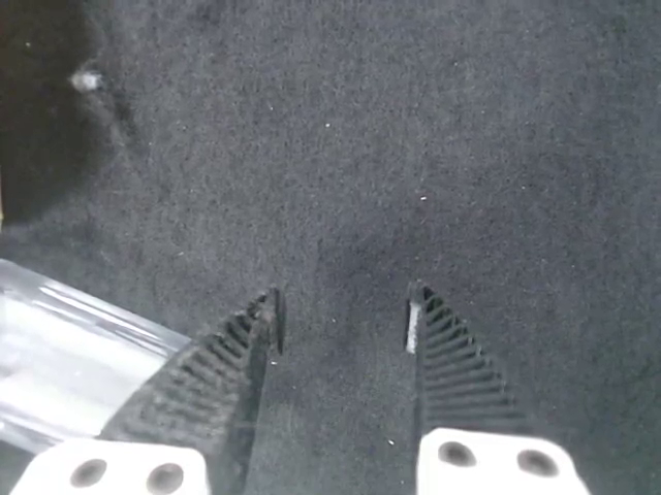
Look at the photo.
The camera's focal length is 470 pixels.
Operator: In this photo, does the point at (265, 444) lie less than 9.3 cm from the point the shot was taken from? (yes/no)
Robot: no
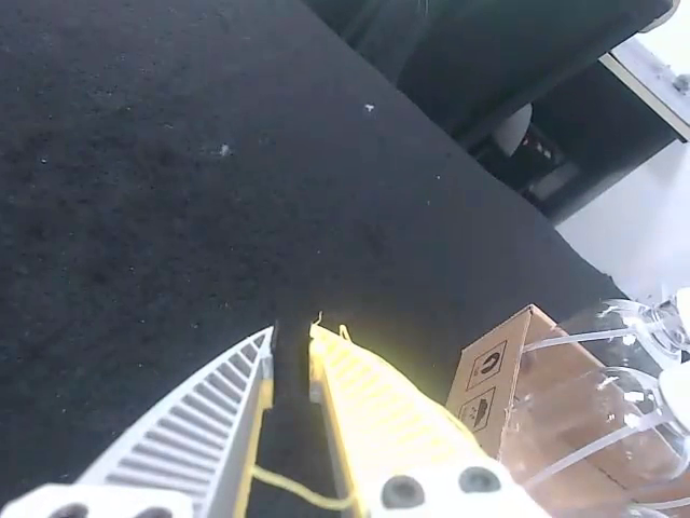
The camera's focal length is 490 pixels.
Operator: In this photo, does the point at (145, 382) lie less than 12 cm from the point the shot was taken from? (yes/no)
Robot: no
